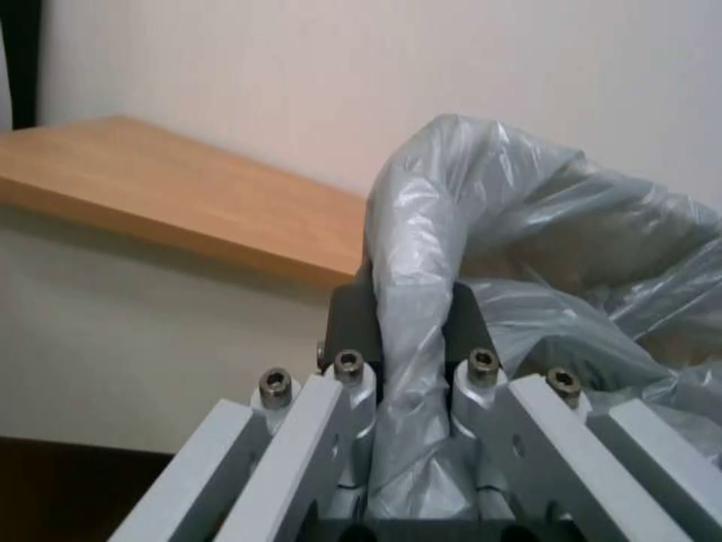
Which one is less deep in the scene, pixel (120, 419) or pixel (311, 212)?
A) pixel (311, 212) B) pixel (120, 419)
B

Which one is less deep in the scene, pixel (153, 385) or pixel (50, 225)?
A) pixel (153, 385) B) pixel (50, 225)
B

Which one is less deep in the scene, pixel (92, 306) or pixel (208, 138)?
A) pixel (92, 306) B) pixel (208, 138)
A

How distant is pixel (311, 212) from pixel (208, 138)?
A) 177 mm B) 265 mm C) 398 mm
B

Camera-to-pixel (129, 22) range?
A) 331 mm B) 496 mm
B

